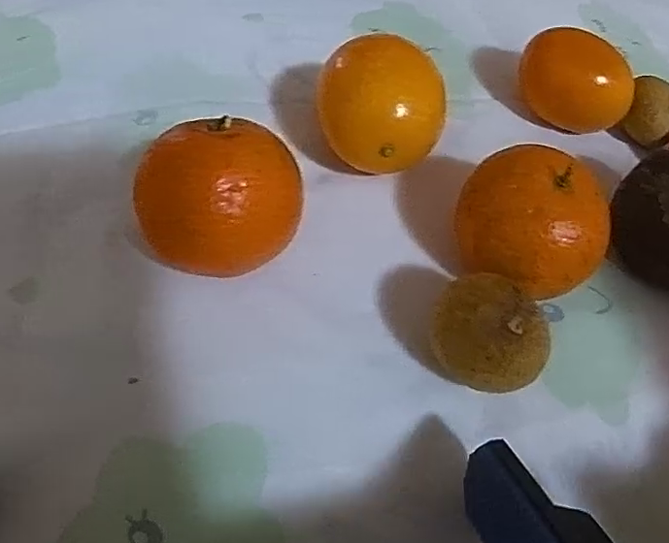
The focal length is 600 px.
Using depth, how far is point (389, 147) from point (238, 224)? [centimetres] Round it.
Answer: Around 5 cm.
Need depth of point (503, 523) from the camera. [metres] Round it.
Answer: Around 0.10 m.
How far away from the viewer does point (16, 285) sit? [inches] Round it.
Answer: Around 5 in.
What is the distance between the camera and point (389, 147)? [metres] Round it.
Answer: Around 0.15 m.
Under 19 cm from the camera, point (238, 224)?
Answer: Yes.
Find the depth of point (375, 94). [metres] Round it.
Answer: Around 0.15 m.
